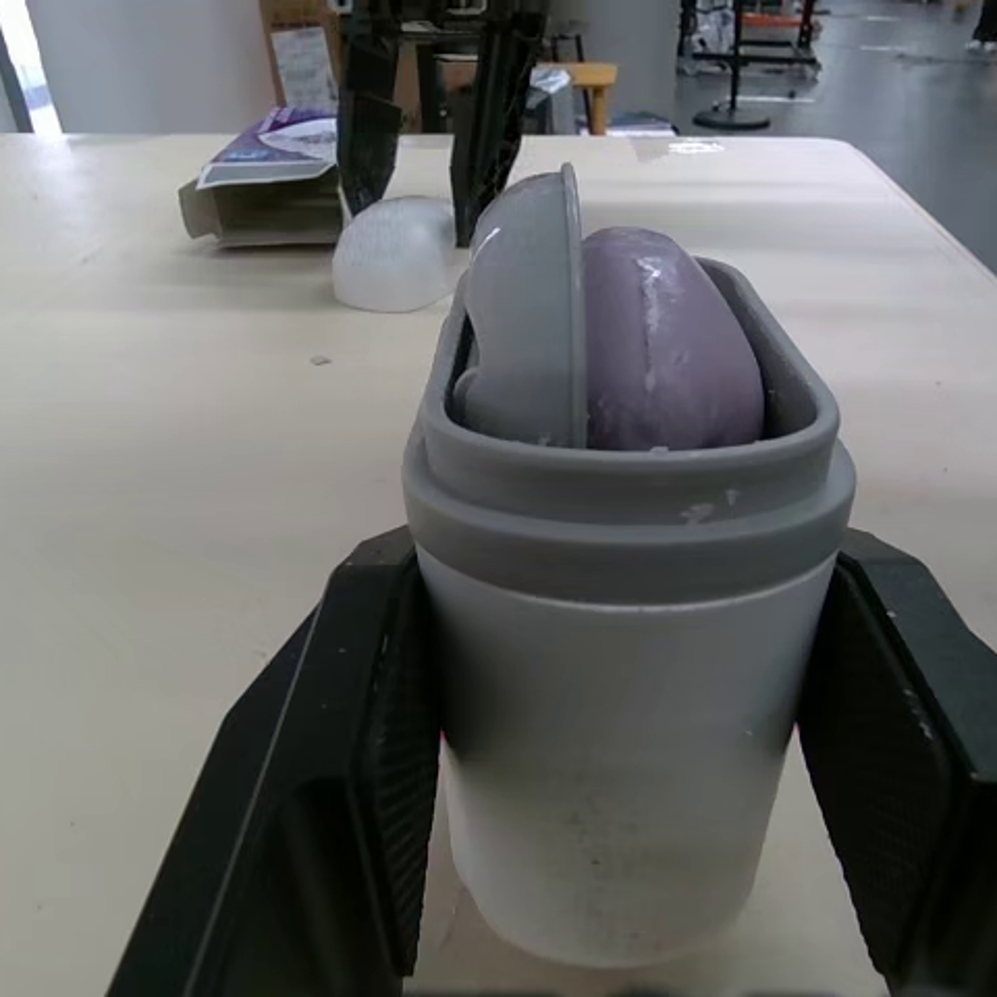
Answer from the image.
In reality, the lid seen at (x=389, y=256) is 5 cm wide.
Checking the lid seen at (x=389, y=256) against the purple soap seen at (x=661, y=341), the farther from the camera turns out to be the lid.
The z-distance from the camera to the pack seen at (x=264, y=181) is 33 cm.
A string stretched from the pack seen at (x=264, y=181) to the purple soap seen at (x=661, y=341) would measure 31 cm.
